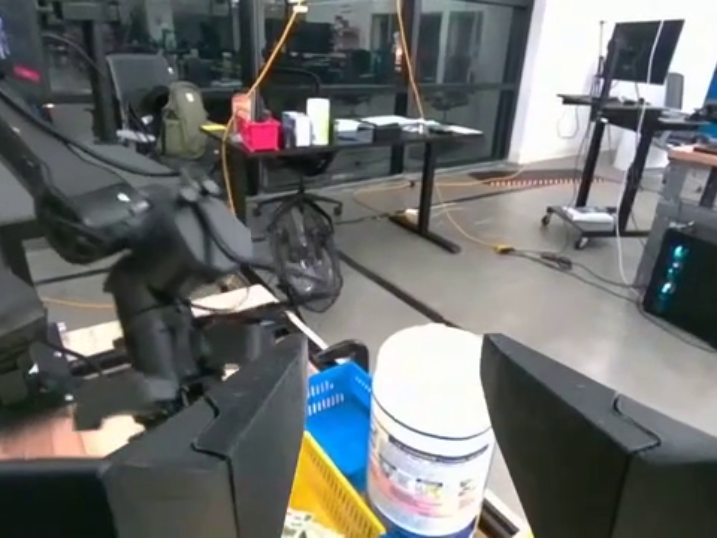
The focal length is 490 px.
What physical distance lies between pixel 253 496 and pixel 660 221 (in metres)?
3.161

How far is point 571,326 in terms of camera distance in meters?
2.471

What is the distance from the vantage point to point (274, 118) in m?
2.277

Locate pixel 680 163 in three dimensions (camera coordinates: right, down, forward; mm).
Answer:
(1804, -590, 2690)

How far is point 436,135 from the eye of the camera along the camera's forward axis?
9.356 ft

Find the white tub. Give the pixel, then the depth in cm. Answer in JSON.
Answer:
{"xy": [433, 419], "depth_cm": 35.3}

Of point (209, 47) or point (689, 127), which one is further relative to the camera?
point (209, 47)

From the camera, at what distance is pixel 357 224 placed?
3591 mm

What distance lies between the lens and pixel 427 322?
242.4 centimetres

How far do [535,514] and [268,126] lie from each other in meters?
2.289

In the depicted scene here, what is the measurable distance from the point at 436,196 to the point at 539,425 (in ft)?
14.067

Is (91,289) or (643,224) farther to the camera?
(643,224)

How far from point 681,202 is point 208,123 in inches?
108.36

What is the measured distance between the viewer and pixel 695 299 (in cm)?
240.8

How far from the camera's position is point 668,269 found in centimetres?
251.7

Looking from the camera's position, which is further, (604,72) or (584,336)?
(604,72)

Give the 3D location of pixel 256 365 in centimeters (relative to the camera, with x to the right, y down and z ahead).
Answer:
(-1.9, 1.8, 8.8)

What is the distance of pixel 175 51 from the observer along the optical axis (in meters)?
3.211
